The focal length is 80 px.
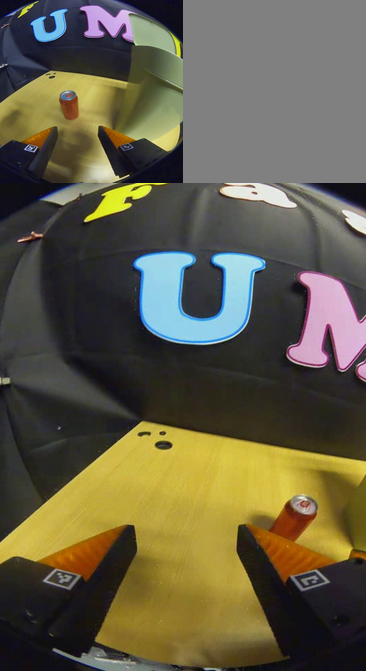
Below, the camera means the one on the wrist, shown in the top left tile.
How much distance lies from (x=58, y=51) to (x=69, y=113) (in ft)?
1.68

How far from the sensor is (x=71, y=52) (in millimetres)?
498

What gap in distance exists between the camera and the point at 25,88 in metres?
0.49

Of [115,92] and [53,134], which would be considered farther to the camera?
[115,92]

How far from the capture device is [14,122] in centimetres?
23.7

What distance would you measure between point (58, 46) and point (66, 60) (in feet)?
0.49

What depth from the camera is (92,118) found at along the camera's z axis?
0.32 meters

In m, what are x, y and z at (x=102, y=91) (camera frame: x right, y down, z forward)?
(0.067, -0.003, 0.479)

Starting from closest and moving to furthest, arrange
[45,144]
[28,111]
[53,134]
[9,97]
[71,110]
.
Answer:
1. [45,144]
2. [53,134]
3. [71,110]
4. [28,111]
5. [9,97]

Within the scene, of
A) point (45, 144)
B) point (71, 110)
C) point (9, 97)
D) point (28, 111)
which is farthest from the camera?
point (9, 97)

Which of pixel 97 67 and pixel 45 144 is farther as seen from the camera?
pixel 97 67

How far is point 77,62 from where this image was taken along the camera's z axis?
573mm

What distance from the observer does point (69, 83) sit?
54.3cm

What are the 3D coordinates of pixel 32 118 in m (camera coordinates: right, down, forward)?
(-0.268, 0.142, 0.283)

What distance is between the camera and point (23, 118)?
0.887ft

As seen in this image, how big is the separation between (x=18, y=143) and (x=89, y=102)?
358 millimetres

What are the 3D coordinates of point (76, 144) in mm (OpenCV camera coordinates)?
(-40, 204, 221)

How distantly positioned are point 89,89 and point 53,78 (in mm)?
345

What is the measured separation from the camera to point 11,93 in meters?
0.62

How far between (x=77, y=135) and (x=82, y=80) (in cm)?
41.9

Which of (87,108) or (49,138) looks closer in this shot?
(49,138)

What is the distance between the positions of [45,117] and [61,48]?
517 mm

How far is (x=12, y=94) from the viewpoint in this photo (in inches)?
15.81
